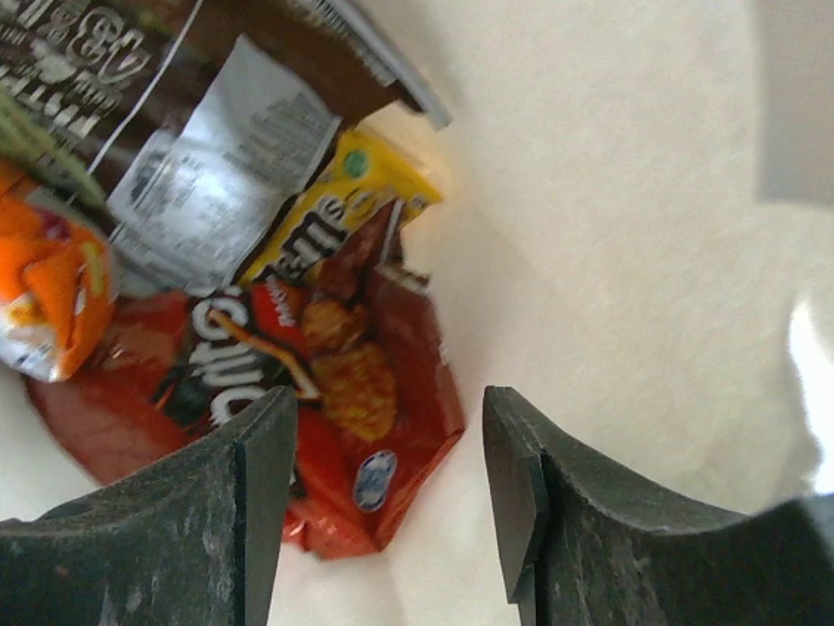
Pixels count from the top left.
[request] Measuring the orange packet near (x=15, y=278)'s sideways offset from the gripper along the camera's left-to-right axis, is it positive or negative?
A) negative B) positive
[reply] A
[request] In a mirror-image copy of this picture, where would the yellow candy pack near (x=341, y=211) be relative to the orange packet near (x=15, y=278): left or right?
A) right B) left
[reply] B
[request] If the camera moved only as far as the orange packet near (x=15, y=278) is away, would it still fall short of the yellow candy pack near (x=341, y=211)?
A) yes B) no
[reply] A
